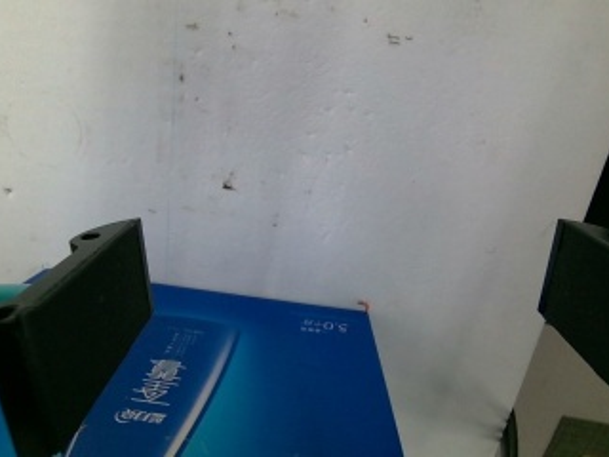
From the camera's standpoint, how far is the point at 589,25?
0.842ft

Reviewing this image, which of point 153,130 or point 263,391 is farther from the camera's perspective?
point 153,130

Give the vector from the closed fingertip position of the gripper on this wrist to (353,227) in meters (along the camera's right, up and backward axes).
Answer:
(0.024, 0.003, -0.186)

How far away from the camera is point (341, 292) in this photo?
0.31 metres

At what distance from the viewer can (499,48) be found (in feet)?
0.86

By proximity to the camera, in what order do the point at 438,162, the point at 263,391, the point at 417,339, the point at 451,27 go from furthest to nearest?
the point at 417,339 → the point at 438,162 → the point at 451,27 → the point at 263,391

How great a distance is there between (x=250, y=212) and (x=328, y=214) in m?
0.06

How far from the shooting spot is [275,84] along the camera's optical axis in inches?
10.51

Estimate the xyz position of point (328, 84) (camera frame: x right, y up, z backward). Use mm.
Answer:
(15, 93, -267)

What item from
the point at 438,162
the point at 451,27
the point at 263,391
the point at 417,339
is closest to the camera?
the point at 263,391

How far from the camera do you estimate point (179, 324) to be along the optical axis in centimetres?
26.4

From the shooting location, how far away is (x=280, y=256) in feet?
1.00

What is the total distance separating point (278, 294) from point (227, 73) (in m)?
0.16

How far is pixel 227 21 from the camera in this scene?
255mm

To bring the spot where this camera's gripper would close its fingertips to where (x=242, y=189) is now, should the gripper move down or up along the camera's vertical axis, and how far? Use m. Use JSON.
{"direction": "up", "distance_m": 0.029}

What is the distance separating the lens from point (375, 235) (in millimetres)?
299

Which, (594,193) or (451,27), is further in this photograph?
(594,193)

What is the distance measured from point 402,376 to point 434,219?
0.13m

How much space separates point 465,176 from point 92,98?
0.838 ft

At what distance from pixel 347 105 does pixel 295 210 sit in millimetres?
79

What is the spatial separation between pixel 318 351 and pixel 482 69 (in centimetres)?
20.9

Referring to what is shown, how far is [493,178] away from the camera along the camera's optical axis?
0.940ft

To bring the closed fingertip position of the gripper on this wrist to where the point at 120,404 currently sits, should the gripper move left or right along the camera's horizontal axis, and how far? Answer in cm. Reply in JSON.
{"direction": "left", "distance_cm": 9.8}

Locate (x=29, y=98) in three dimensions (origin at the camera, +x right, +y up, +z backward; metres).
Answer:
(-0.179, 0.085, -0.269)

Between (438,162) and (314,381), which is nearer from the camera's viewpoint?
(314,381)

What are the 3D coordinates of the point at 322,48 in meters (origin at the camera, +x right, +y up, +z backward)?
(0.012, 0.114, -0.261)

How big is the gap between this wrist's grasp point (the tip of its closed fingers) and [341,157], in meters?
0.18
